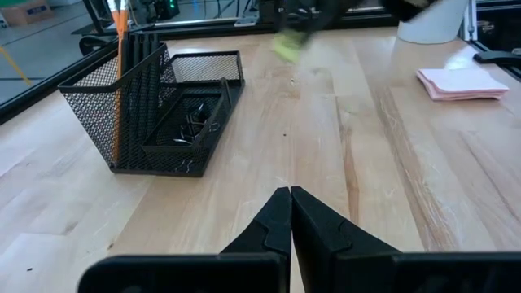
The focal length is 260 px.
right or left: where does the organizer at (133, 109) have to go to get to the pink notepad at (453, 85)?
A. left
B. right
B
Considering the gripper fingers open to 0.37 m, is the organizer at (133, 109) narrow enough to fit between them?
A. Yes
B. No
A
